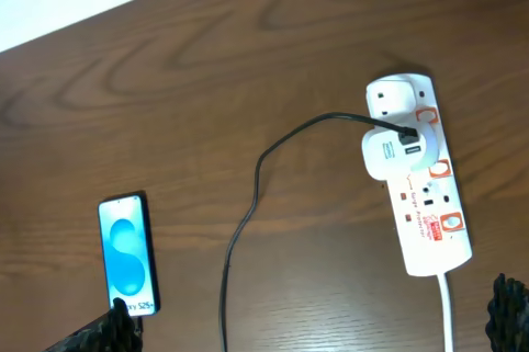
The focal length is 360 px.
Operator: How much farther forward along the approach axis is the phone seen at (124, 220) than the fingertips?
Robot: 34.3 cm along the approach axis.
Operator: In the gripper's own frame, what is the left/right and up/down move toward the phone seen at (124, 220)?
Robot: You'd move 23.7 cm left and 15.6 cm down.
